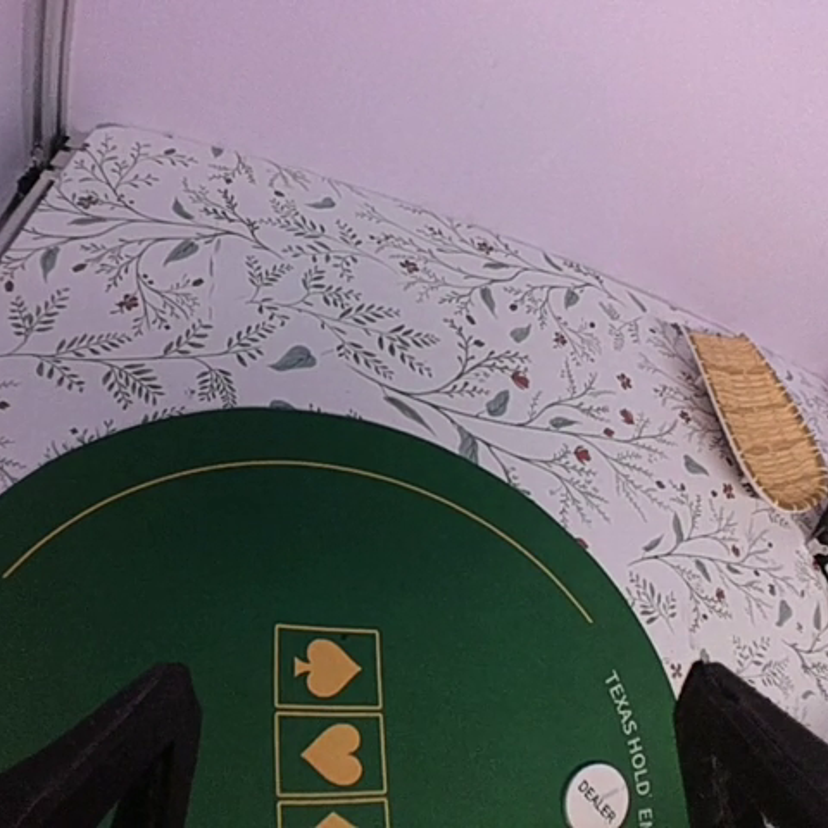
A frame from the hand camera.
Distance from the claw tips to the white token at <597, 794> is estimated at 27.8cm.
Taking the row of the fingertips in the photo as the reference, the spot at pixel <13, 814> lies below it.
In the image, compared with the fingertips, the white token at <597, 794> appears lower.
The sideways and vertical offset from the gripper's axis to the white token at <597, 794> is 9.4cm to the right and 24.2cm down.
